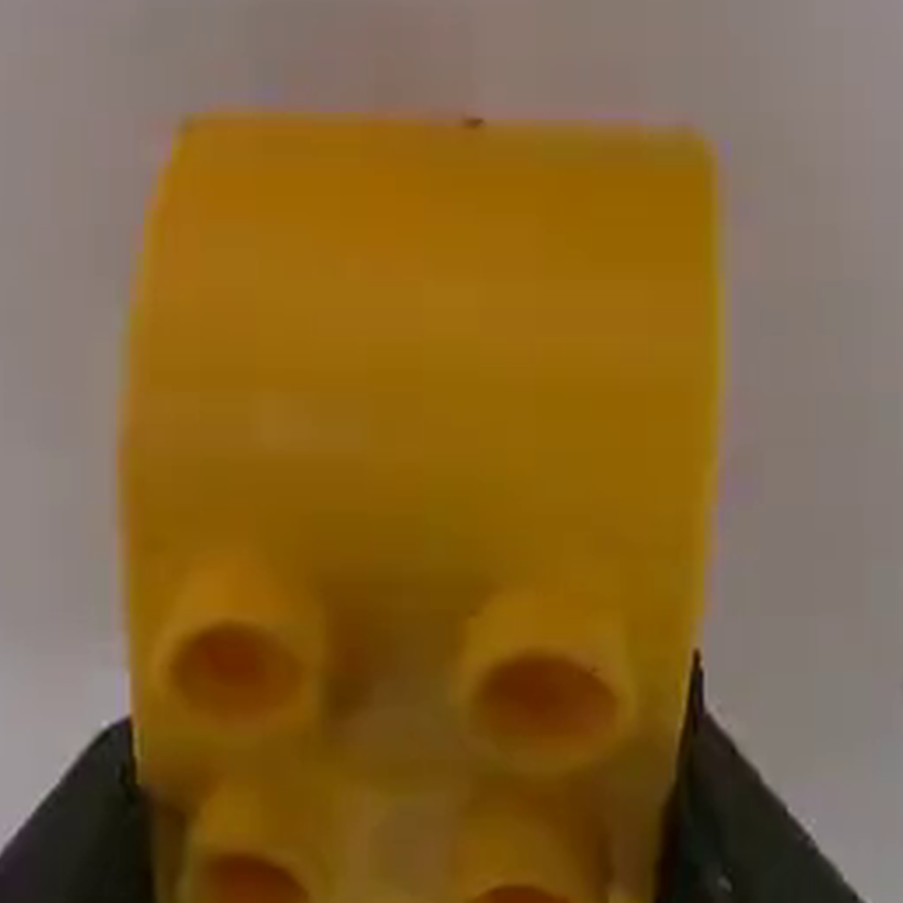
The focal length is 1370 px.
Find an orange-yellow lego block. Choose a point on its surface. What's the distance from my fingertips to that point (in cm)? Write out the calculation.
Where the fingertips would meet: at (404, 789), depth ≈ 9.5 cm
Orange-yellow lego block: at (418, 470), depth ≈ 7.4 cm
Forward = object depth - fingertip depth = 7.4 - 9.5 = -2.1 cm
Right of the fingertips ≈ 0.1 cm
Down from the fingertips ≈ -2.5 cm
Total distance = sqrt(forward^2 + right^2 + down^2) = sqrt((-2.1)^2 + 0.1^2 + (-2.5)^2) = 3.3 cm
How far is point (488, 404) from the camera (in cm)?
7.3
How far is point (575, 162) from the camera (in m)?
0.081
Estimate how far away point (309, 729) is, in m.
0.078
